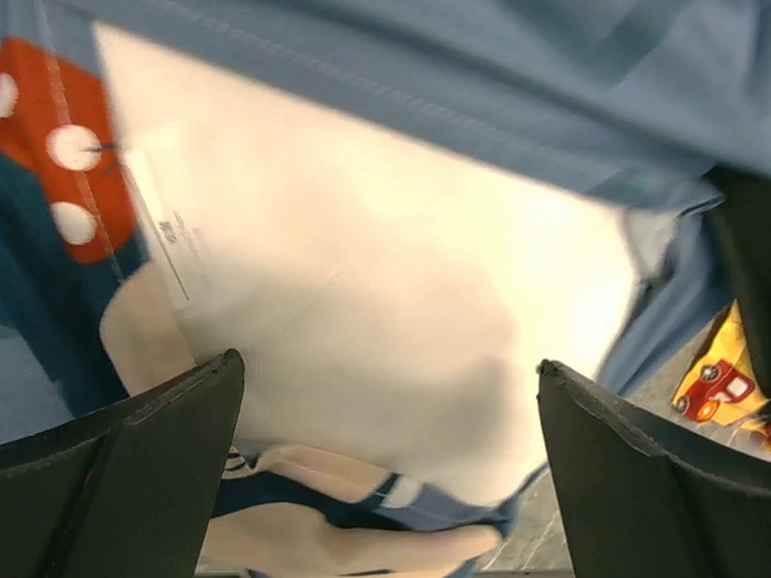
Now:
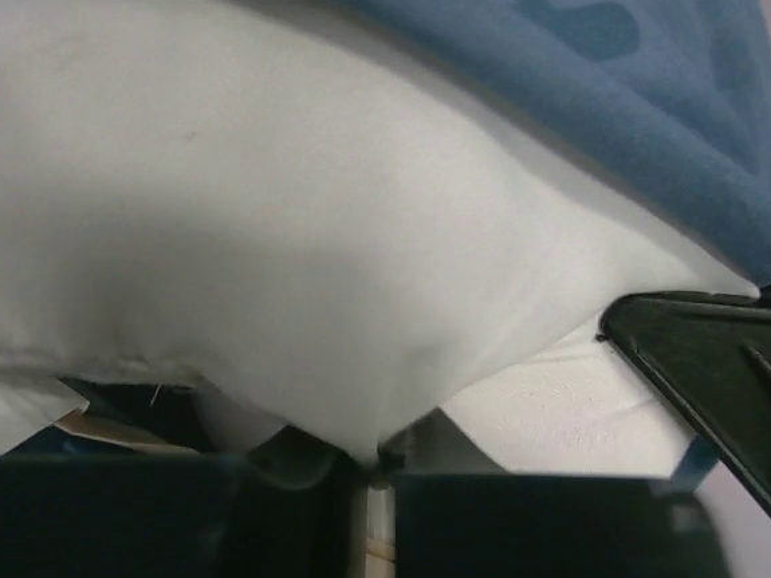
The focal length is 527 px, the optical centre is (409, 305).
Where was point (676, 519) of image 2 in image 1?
on the gripper
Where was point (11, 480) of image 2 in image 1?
on the gripper
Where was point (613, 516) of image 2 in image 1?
on the gripper
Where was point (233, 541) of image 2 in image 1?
on the gripper
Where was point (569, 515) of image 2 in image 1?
on the gripper
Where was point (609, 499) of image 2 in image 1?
on the gripper
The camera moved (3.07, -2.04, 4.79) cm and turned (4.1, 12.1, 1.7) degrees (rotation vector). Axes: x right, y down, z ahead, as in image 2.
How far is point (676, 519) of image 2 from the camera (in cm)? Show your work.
In image 1: it moves with the camera, so can't triangulate
Depth ≈ 3.2 cm
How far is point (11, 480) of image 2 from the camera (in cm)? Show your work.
In image 1: it moves with the camera, so can't triangulate
Depth ≈ 3.3 cm
